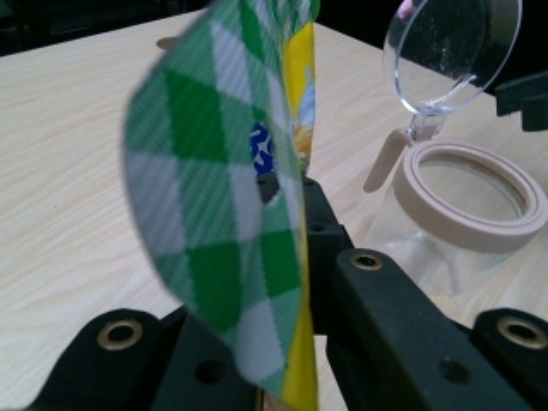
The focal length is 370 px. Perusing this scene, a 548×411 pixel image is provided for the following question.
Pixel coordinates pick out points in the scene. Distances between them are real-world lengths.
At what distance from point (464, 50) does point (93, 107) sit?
0.34 metres

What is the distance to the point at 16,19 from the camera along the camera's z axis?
1.08 metres

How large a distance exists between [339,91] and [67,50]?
1.167ft

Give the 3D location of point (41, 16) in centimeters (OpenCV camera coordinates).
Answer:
(-68.2, -55.6, 105.3)

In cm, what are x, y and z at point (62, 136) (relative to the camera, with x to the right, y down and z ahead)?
(-20.2, -6.6, 34.4)

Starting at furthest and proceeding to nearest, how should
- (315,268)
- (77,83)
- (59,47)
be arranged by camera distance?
(59,47), (77,83), (315,268)

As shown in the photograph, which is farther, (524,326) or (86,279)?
(86,279)

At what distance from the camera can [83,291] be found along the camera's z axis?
23.6 centimetres

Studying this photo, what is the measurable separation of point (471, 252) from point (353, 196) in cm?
14.5

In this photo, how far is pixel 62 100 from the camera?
386 mm

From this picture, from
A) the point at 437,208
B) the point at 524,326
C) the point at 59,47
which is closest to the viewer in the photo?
the point at 524,326

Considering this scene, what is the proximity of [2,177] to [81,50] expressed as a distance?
0.829 ft

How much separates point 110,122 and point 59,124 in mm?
49

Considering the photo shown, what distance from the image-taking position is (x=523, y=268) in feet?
0.99

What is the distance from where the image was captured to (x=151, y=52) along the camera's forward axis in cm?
49.1

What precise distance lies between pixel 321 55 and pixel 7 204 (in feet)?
1.44

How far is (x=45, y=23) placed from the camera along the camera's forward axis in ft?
3.47

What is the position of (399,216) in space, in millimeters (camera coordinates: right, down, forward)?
(73, 6, 219)

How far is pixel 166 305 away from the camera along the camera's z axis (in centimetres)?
23.8

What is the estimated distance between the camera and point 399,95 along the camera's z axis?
0.724ft

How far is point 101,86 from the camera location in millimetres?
416

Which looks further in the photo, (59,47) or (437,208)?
(59,47)

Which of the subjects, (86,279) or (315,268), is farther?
(86,279)
